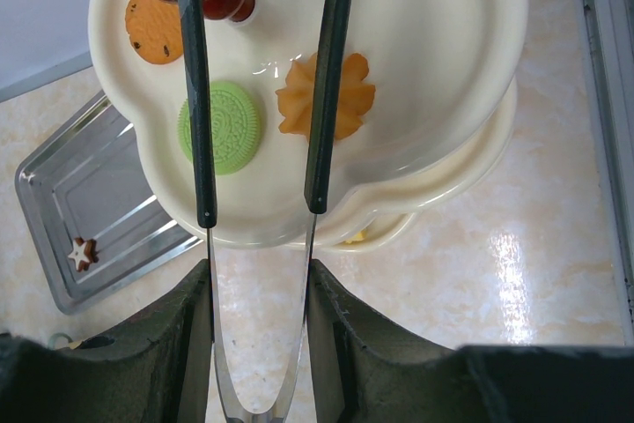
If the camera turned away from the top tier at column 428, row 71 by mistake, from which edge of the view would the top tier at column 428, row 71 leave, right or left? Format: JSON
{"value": "right"}
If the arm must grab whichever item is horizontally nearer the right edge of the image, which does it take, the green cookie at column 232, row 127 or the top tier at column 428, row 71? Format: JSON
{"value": "the top tier"}
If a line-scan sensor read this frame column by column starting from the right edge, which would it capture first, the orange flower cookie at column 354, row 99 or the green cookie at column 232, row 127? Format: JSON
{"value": "the orange flower cookie"}
